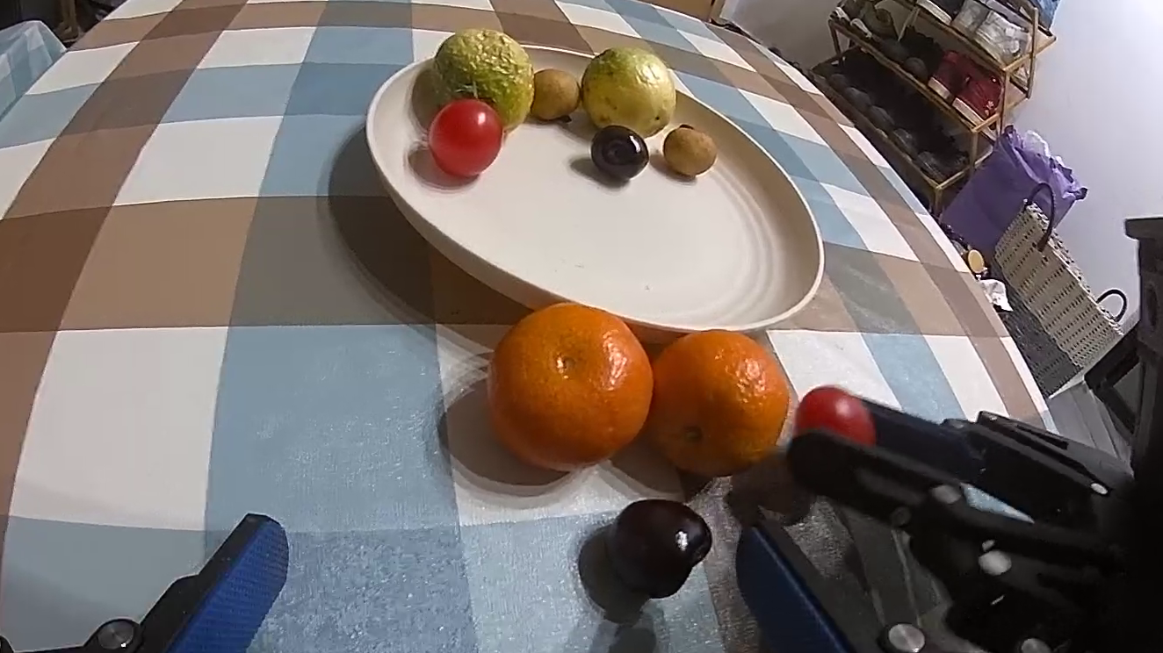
Query: Under the rule 'ignore the orange seen at (x=571, y=374) unless it is the farther of it and the red tomato seen at (x=464, y=136) from the lens', is the orange seen at (x=571, y=374) ignored?
Result: Yes.
Query: If depth keying removed only the more distant of the red tomato seen at (x=464, y=136) and the orange seen at (x=571, y=374), would the orange seen at (x=571, y=374) stay in the picture?
Result: Yes.
